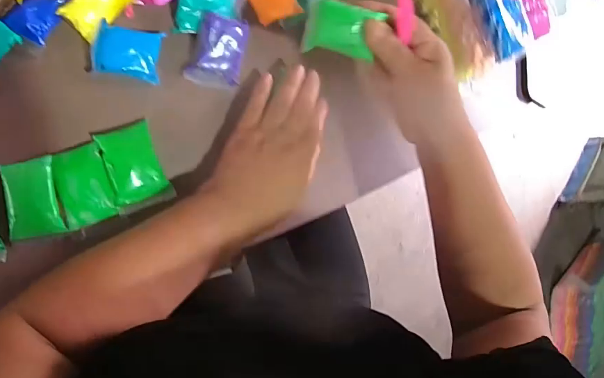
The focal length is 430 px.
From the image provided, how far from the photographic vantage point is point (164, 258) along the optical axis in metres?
0.330

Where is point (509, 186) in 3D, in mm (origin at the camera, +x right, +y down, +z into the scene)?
(900, 20, 1692)

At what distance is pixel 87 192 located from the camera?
0.335 metres

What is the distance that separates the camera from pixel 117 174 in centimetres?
34.8

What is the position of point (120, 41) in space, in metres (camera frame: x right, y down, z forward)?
(-0.161, -0.131, 0.341)

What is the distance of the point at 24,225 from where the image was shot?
0.312 metres

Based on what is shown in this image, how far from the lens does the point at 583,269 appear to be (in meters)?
1.692

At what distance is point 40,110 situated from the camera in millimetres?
317

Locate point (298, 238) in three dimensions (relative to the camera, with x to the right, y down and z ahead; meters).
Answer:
(-0.003, 0.068, 0.584)

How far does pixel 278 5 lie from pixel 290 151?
14.9 centimetres

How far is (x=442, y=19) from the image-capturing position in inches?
19.45

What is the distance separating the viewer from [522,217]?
5.476ft

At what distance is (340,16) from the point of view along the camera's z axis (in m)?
0.329
